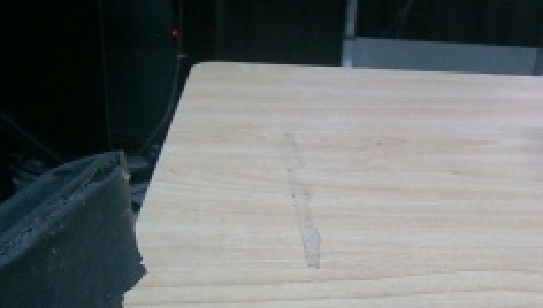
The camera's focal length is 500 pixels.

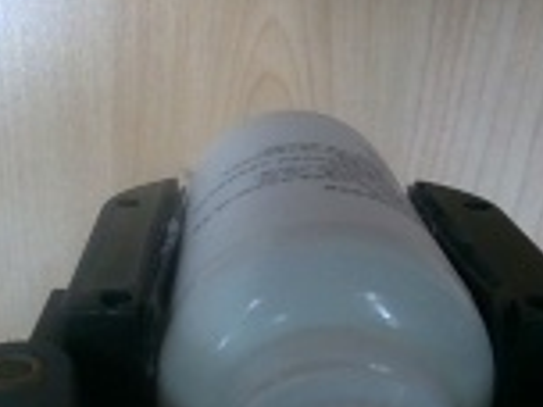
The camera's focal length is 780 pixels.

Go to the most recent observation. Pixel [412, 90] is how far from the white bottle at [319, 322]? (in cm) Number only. 17.4
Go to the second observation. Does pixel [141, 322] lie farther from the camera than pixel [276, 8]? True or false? false
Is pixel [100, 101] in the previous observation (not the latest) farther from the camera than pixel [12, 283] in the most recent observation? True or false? true
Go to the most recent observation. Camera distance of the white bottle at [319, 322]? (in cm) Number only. 7.1
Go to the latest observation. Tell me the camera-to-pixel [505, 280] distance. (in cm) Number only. 8.3
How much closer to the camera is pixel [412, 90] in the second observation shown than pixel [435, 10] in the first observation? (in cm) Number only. 95.1
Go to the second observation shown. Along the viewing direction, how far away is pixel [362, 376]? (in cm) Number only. 6.6
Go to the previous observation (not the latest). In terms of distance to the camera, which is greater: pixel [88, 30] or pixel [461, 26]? pixel [461, 26]
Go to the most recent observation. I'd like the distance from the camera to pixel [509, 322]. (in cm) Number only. 7.9
